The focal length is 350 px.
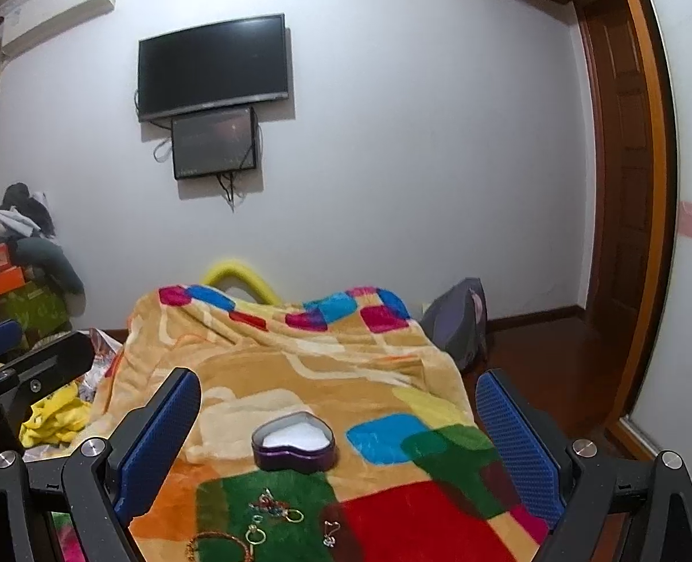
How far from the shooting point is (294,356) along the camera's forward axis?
0.637 meters

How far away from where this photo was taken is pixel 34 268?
1268 millimetres

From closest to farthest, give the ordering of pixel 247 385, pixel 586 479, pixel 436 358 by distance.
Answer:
pixel 586 479 → pixel 247 385 → pixel 436 358

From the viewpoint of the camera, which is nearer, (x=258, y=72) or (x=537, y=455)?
(x=537, y=455)

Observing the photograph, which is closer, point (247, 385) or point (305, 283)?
point (247, 385)

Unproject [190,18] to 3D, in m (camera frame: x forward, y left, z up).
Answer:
(1.269, 0.755, 1.302)

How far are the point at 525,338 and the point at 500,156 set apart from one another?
3.354ft

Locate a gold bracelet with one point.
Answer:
(220, 550)

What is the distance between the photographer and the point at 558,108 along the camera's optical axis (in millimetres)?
1607

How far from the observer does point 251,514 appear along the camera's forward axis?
303 mm

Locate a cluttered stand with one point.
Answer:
[14,277]

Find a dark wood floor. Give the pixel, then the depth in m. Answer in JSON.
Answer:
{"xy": [547, 357], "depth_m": 1.615}

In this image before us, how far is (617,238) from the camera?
1.557 meters

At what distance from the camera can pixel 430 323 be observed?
165.7cm

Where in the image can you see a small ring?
(255, 535)

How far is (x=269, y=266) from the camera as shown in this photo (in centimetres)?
168.4

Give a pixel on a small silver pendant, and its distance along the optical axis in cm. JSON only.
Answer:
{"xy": [330, 532], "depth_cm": 28.3}

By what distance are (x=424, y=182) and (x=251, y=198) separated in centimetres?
82.8

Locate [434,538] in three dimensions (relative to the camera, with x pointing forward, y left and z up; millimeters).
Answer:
(263, -86, -244)

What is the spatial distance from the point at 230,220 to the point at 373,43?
3.632 feet

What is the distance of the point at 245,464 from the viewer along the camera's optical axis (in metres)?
0.385

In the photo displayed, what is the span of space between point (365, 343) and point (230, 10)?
164.7 cm
